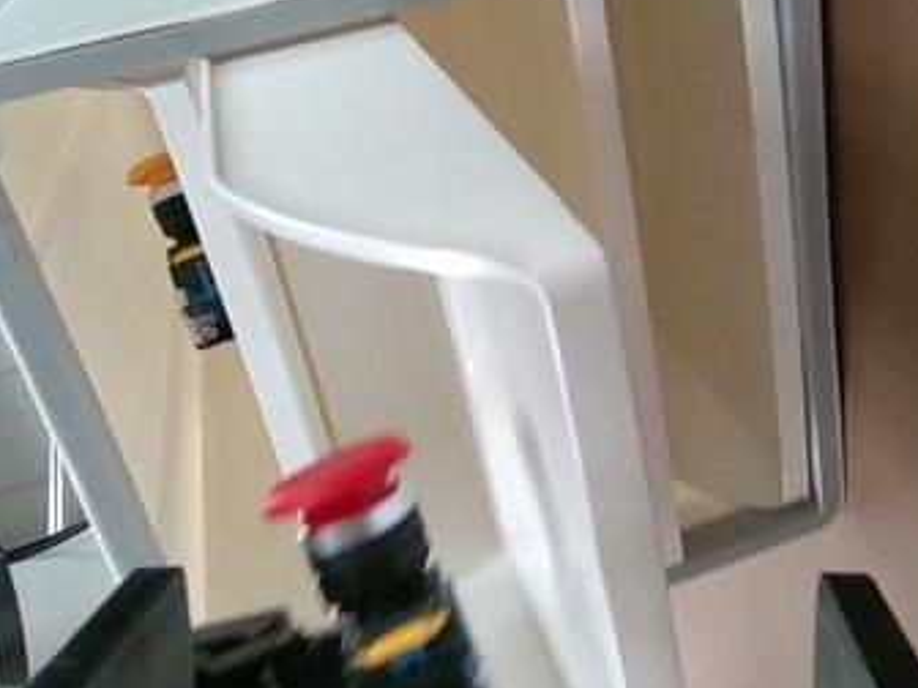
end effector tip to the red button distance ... 16.7 centimetres
